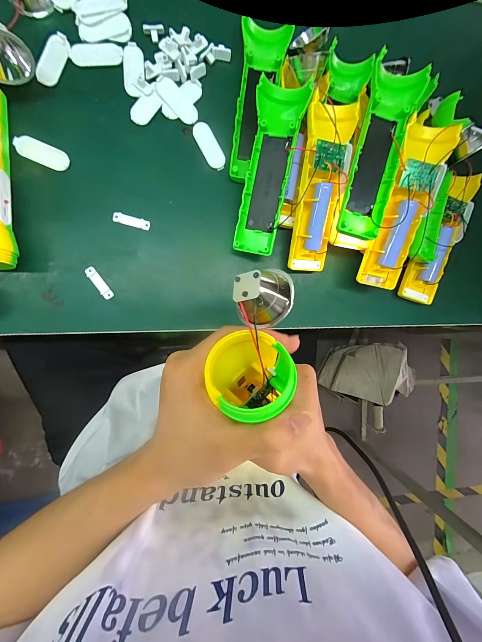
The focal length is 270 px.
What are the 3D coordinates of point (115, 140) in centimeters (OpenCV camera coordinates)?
(-13.0, -18.6, 27.8)

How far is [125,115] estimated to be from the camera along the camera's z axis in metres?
0.277

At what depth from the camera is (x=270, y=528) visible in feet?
0.789

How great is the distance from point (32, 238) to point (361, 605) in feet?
1.372

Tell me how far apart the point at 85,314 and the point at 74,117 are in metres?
0.200

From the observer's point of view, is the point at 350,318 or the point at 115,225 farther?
the point at 350,318

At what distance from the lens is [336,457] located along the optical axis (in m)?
0.241

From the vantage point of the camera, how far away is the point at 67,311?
28.0 centimetres

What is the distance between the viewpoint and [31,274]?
0.274 m

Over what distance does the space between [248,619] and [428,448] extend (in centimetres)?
150.3

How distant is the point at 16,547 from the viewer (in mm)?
215

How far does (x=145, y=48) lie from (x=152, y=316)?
0.273 meters

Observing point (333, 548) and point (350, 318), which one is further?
point (350, 318)

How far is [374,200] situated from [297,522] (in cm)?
32.2

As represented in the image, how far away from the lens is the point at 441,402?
1.286 m

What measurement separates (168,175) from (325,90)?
0.189 meters

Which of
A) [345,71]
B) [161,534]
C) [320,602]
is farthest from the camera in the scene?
[345,71]

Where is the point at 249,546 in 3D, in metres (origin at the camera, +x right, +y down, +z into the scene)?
(0.007, 0.182, 0.219)

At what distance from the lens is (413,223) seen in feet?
0.893

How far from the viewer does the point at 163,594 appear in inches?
7.26

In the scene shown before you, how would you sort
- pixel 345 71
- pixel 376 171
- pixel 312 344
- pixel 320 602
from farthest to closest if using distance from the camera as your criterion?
pixel 312 344 → pixel 345 71 → pixel 376 171 → pixel 320 602

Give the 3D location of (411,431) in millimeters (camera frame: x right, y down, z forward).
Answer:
(842, 544, 1332)

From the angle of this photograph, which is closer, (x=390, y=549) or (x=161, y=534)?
(x=161, y=534)
